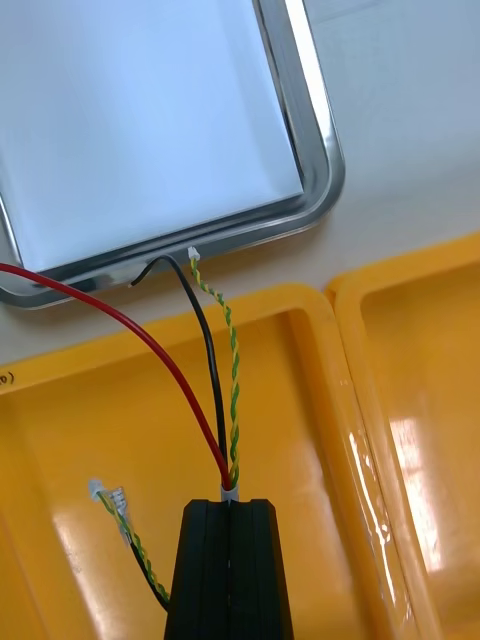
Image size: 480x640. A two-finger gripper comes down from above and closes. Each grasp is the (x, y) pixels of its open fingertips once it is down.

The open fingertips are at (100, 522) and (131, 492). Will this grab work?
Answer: Yes

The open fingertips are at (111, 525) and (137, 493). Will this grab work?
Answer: Yes

